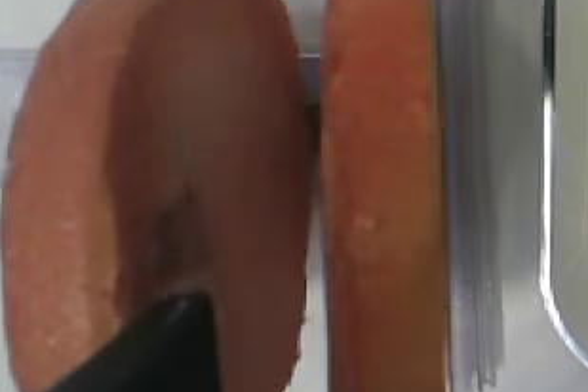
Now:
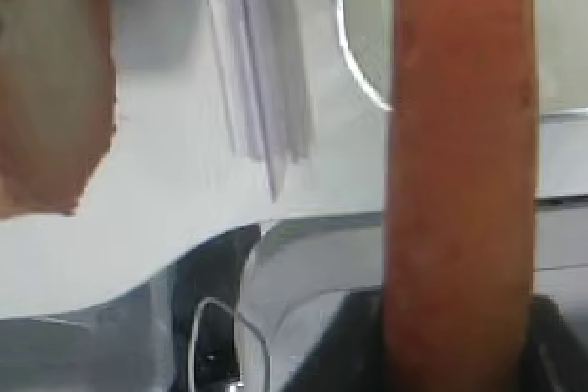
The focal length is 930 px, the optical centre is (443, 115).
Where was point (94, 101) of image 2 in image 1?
[279, 345]
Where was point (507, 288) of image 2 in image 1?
moved
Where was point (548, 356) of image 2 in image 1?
on the gripper
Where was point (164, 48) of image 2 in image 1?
hidden
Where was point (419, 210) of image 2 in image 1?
moved
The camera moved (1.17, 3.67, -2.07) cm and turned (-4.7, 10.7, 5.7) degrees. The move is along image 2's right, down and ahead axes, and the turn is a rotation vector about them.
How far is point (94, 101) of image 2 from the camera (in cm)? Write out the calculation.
In image 1: (279, 345)
Lens distortion: small
With the camera's turn undone = (279, 345) rotated by (4.7, -10.7, -5.7) degrees = (118, 299)
Disparity in y = 299 − 101 = 198 px
Pixels from centre = 299 − 115 = 184 px
Depth = (focal length × move down − pixels from centre × move ahead) / disparity = (930 × 3.67 − 184 × (-2.07)) / 198 = (3413.1 − (-380.88)) / 198 = 3793.98 / 198 = 19.2 cm
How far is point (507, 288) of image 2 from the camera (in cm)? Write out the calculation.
In image 1: it moved, so can't triangulate
Estimated depth ≈ 9.6 cm
